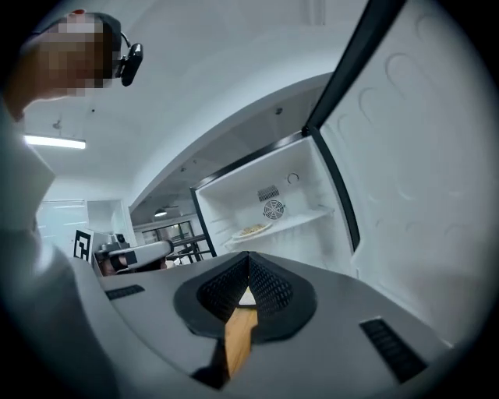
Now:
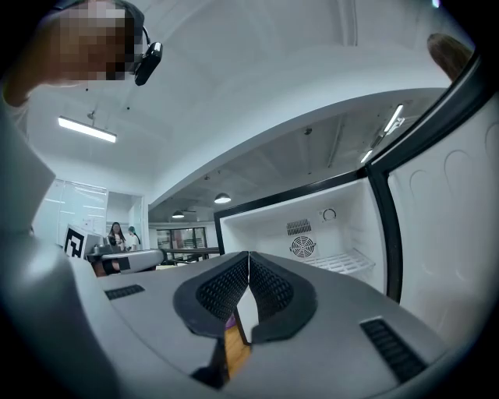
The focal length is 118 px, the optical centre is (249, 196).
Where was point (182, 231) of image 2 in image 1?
[167, 229]
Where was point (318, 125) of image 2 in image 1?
[287, 104]
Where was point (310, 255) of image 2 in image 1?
[281, 216]
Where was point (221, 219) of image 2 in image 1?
[196, 191]
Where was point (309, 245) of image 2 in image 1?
[279, 207]
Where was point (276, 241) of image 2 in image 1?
[250, 209]
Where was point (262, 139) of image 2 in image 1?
[232, 122]
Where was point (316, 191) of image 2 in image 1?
[270, 151]
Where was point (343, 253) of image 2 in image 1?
[310, 210]
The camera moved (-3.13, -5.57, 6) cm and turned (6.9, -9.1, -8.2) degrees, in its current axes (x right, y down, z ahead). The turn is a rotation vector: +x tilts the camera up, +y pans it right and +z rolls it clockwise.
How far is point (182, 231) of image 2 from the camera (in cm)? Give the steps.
Same point in image 1: (167, 229)
Lens distortion: too large to triangulate
Estimated depth ≈ 587.0 cm
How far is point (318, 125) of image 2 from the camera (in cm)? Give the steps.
Same point in image 1: (287, 104)
Lens distortion: too large to triangulate
Estimated depth ≈ 244.7 cm
